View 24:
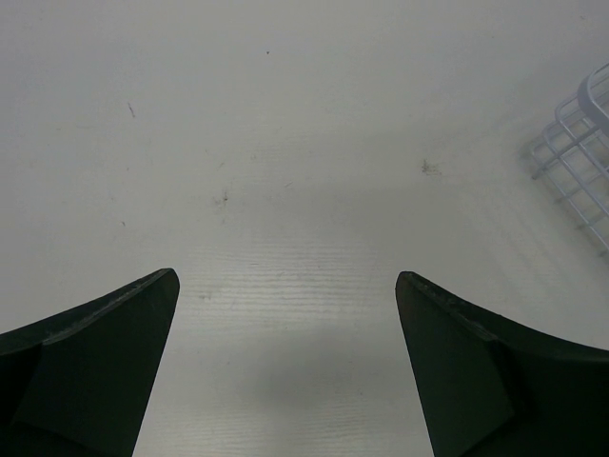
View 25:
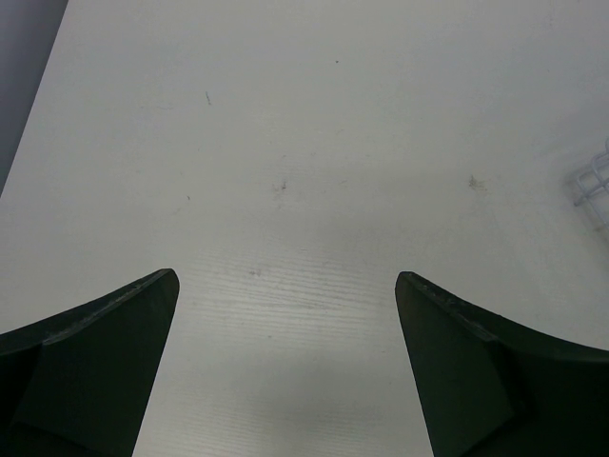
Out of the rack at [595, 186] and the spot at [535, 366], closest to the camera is the spot at [535, 366].
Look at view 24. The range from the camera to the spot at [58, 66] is 374 mm.
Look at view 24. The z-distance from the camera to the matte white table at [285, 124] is 358 mm.
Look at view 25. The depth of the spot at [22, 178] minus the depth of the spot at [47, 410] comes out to 306 mm.
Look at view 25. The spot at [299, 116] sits 392 mm from the camera.
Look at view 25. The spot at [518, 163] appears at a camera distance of 374 mm.
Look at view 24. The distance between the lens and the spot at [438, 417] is 107 mm.
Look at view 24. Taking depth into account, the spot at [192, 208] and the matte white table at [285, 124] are 119 mm apart.
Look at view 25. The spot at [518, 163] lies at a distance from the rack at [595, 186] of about 76 mm.
